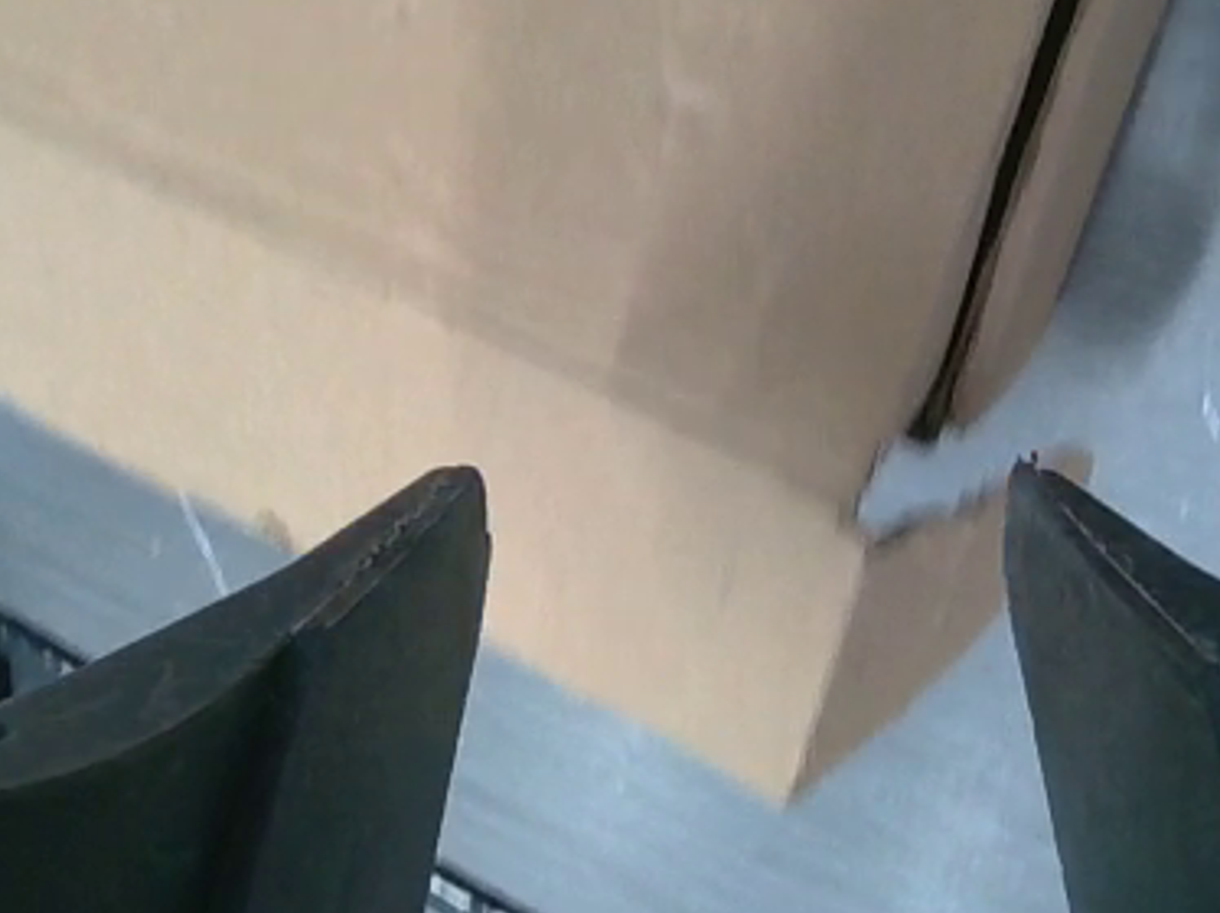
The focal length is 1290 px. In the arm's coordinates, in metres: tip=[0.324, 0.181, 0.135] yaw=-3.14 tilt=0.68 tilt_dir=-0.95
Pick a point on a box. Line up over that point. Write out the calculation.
Box: at (360, 11)
Where the gripper would land: (804, 423)
Gap right in the picture ≈ -0.072 m
Gap up in the picture ≈ 0.049 m
Picture right, in the arm's axes = (cos(yaw), sin(yaw)) = (cos(-3.14), sin(-3.14)) = (-1.000, -0.002)
Picture up, in the arm's axes = (-sin(yaw), cos(yaw)) = (0.002, -1.000)
Move = gap right × picture right + gap up × picture up = -0.072 × (-1.000, -0.002) + 0.049 × (0.002, -1.000) = (0.072, -0.049) m
Target = tip + move = (0.324, 0.181) + (0.072, -0.049) = (0.396, 0.132) m
Distance to move = √(0.072² + (-0.049)²) = 0.087 m
Lined up already (within 0.02 m)? 0.087 ≥ 0.02, so no
